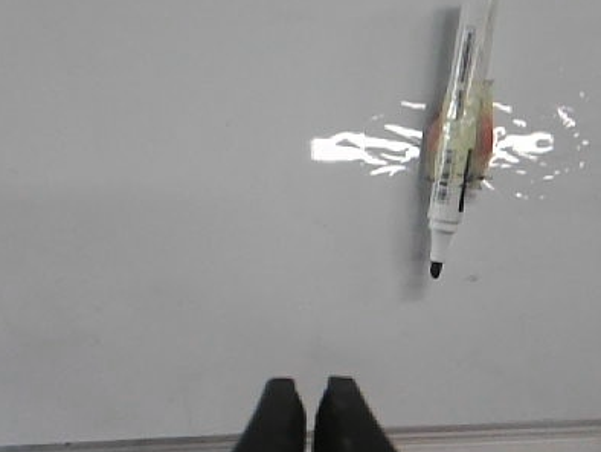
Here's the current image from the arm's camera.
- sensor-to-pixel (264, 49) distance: 0.331 m
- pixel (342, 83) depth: 0.334 m
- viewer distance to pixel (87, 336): 0.336 m
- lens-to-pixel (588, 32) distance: 0.338 m
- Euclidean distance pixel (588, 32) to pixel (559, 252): 0.100 m
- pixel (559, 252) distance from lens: 0.343 m
